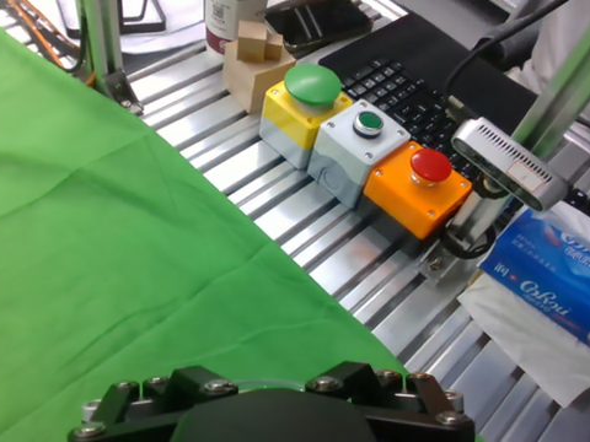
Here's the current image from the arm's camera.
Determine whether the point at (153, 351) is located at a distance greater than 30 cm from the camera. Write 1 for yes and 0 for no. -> 1
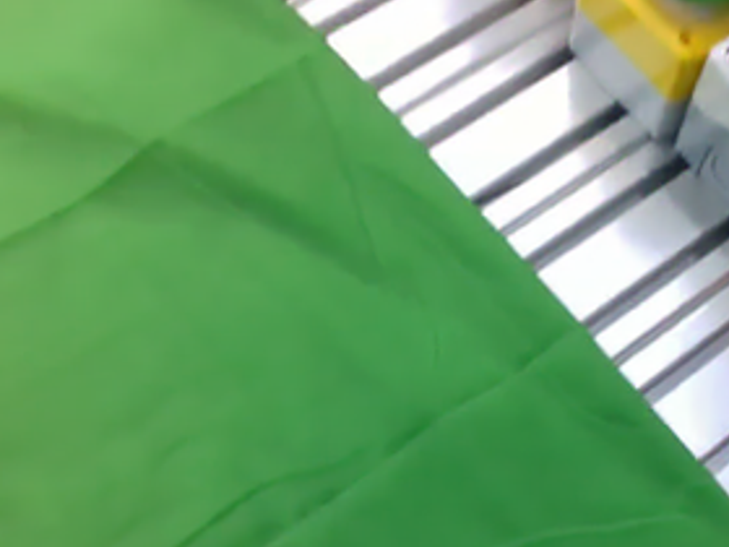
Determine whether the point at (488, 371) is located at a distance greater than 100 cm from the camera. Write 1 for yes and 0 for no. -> 0
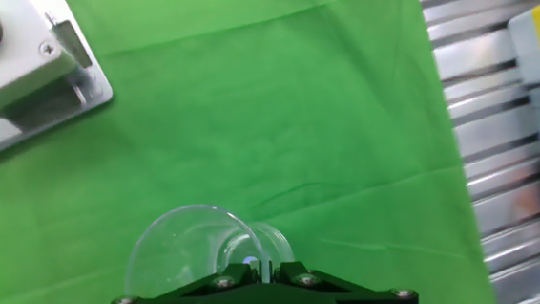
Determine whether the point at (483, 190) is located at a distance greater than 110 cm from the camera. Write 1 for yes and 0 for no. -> 0
